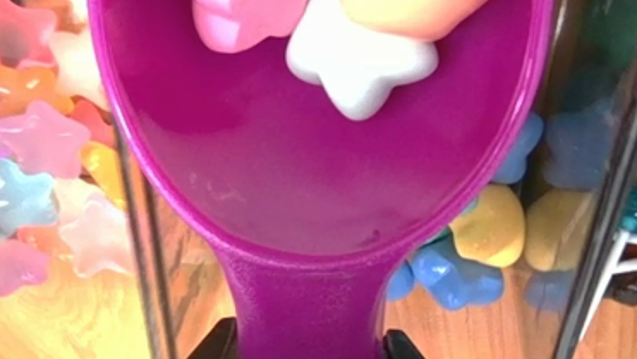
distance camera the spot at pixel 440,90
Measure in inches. 3.9 in.
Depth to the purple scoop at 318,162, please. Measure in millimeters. 101 mm.
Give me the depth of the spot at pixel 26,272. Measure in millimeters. 199 mm.
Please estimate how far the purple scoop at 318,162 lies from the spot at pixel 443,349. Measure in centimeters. 14.0 cm.
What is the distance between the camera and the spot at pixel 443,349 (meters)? 0.224 m.
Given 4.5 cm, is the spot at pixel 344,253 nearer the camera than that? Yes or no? No.
